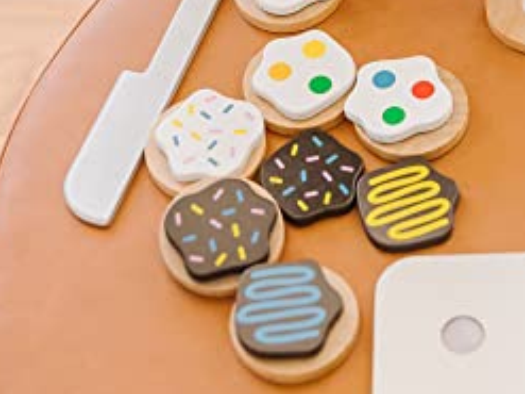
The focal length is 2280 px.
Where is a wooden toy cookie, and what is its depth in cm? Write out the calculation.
Position in the image: (294, 322)
Endpoints: (230, 333), (358, 309)
Apparent size = √((358 - 230)² + (333 - 309)²) = 130 px
Actual size ≈ 5.7 cm
Distance from the camera = focal length · actual size / apparent size = 2280 · 5.7 / 130 = 100.0 cm
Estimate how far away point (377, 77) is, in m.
1.076
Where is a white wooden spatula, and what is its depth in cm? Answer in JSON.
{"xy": [137, 109], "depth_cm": 107.8}
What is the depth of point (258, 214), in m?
1.030
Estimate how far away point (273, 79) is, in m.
1.075
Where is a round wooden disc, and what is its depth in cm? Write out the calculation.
Position in the image: (309, 363)
Endpoints: (256, 373), (360, 314)
Apparent size = √((360 - 256)² + (373 - 314)²) = 120 px
Actual size ≈ 5.2 cm
Distance from the camera = focal length · actual size / apparent size = 2280 · 5.2 / 120 = 98.8 cm
